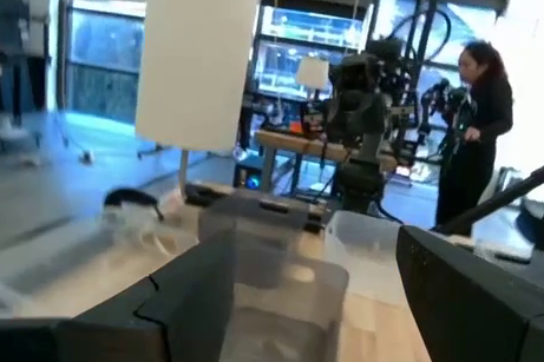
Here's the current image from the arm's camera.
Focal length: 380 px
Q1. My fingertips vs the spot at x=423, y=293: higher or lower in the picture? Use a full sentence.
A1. In the picture, the fingertips appear higher than the spot at x=423, y=293.

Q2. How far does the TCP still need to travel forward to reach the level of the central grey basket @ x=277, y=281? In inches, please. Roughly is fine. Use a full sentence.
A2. Along the gripper's pointing direction, the central grey basket @ x=277, y=281 lies ahead of the fingertips by 12 in.

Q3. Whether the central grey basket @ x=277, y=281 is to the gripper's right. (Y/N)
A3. N

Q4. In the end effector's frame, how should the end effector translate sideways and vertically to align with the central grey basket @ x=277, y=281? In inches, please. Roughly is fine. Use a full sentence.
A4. To center the central grey basket @ x=277, y=281 on the tool axis, the gripper moves 1 in to the left and 9 in down.

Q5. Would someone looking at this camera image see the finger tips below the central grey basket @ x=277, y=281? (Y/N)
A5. N.

